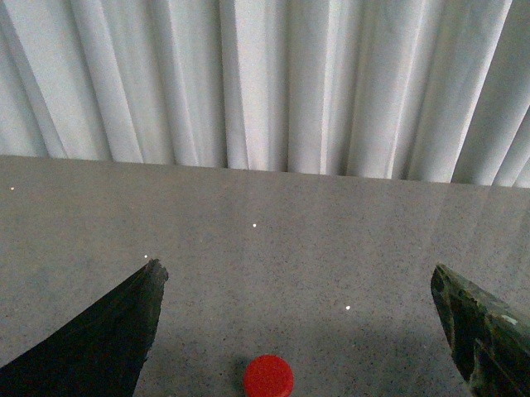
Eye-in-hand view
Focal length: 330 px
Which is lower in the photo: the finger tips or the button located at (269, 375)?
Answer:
the button located at (269, 375)
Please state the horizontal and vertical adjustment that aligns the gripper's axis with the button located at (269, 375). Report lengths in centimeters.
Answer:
1 to the left, then 17 down
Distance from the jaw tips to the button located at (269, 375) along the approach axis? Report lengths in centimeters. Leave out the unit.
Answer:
7
